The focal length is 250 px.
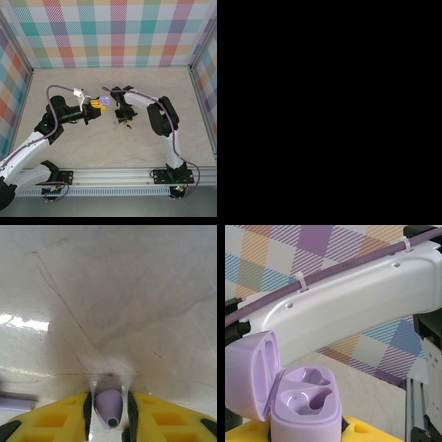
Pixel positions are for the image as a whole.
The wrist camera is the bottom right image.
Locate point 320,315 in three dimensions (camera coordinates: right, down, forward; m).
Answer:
(-0.010, -0.015, 0.204)

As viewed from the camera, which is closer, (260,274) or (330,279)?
(330,279)

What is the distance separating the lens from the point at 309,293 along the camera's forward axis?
0.20 m

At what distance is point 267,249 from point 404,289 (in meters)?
0.64

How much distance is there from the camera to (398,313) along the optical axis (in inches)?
9.02

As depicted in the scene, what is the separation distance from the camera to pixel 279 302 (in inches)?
7.84

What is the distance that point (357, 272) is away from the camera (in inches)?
8.31

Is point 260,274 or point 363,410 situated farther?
point 260,274

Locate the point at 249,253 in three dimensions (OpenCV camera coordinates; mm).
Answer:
(-262, -251, 775)

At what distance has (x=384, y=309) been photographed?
0.22 m

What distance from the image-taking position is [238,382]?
0.07 meters

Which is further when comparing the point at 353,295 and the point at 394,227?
the point at 394,227

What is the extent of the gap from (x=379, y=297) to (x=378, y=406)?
0.47 m

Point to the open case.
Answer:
[304, 415]

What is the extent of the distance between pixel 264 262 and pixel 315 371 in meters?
0.75

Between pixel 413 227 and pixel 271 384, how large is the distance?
234 millimetres

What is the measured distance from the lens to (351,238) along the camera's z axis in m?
0.69

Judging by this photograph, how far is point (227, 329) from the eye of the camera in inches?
7.34
